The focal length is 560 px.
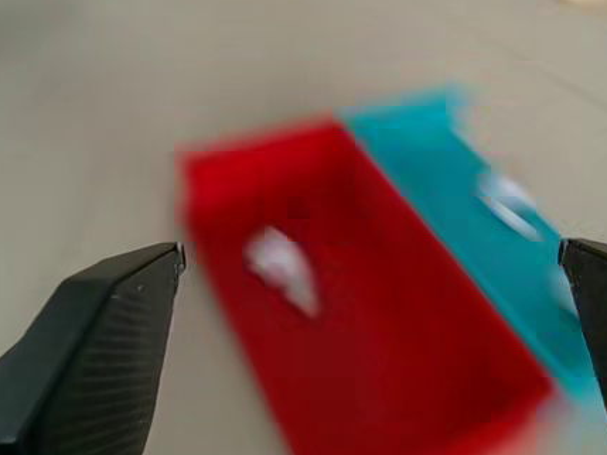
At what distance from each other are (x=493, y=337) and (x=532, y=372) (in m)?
0.020

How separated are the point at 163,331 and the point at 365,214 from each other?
0.175m

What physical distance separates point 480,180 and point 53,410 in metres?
0.247

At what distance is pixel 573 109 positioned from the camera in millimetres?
358

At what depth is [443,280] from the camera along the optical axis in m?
0.220

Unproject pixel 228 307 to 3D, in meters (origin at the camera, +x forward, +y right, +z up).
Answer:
(0.233, -0.030, -0.033)

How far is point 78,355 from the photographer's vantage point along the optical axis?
0.214 ft

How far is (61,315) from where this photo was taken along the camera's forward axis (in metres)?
0.071

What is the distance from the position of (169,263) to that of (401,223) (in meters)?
0.154

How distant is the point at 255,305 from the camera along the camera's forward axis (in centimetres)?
23.4

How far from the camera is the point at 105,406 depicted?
71mm

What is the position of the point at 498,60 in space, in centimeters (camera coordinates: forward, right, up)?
(38.4, 13.9, 12.0)

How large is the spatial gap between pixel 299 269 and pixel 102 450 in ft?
0.559

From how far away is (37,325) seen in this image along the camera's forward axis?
0.071 m

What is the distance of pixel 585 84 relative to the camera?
38.2 centimetres

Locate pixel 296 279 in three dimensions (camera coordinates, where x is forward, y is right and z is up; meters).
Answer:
(0.236, -0.003, -0.022)

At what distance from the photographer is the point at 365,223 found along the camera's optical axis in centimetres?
26.1
